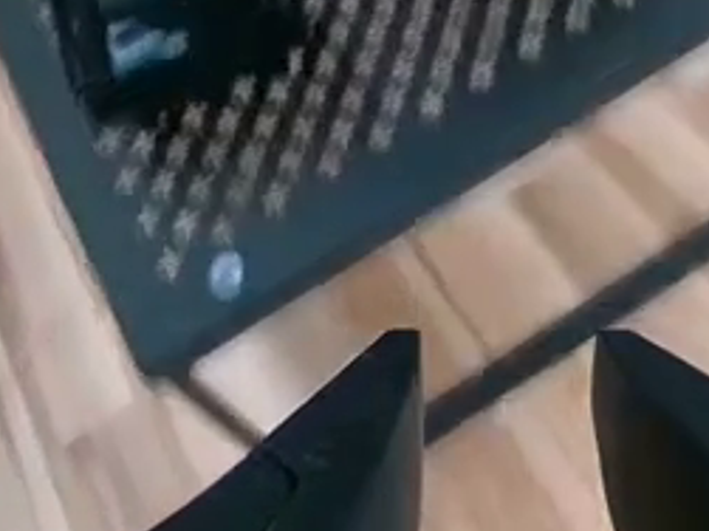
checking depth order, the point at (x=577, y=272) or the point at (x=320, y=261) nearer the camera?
Comparing the point at (x=577, y=272) and the point at (x=320, y=261), the smaller distance from the camera belongs to the point at (x=320, y=261).
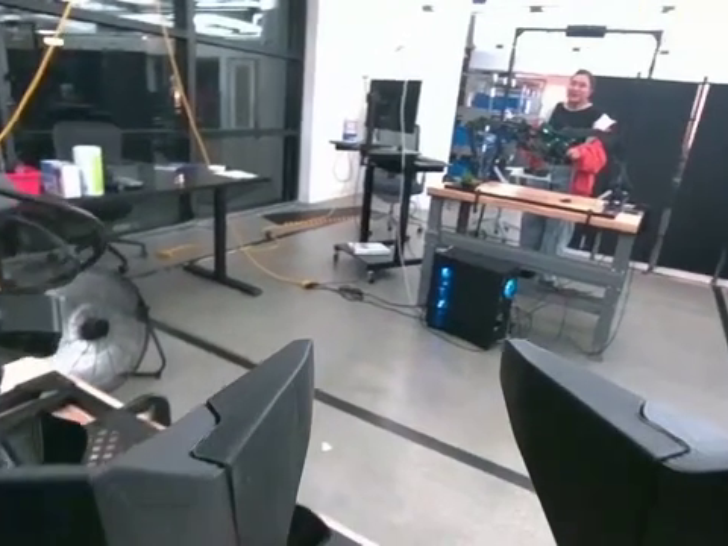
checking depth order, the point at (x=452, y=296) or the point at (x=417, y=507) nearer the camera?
Comparing the point at (x=452, y=296) and the point at (x=417, y=507), the smaller distance from the camera belongs to the point at (x=417, y=507).
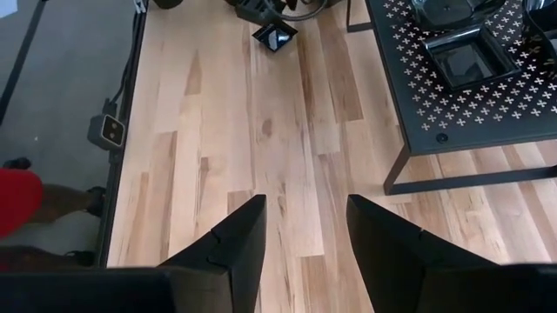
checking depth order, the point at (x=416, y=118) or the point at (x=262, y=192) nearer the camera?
Comparing the point at (x=416, y=118) and the point at (x=262, y=192), the smaller distance from the camera belongs to the point at (x=416, y=118).
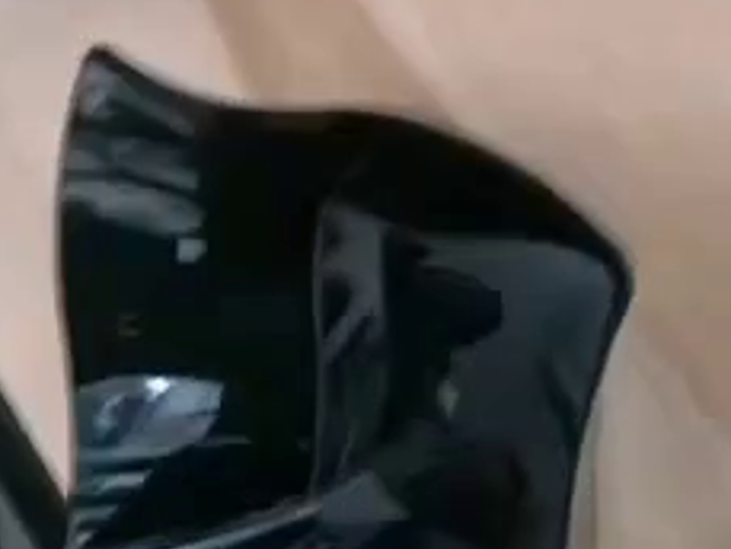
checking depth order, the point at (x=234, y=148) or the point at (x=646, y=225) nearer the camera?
Comparing the point at (x=234, y=148) and the point at (x=646, y=225), the smaller distance from the camera belongs to the point at (x=646, y=225).
